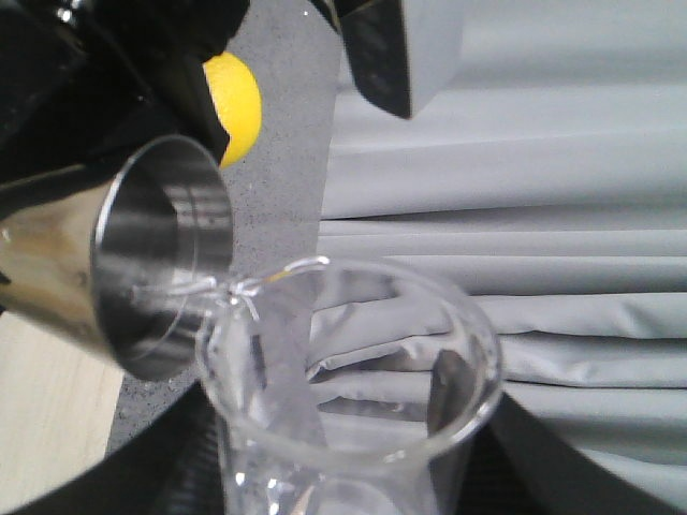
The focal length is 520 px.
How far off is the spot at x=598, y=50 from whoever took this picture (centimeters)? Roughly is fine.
approximately 66 cm
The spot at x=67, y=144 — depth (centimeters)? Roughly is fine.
approximately 12 cm
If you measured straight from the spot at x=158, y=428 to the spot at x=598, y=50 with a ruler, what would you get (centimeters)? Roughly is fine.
approximately 72 cm
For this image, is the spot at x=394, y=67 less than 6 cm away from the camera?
no
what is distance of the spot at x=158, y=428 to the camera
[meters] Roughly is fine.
approximately 0.08 m
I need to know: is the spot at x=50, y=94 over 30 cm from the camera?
no
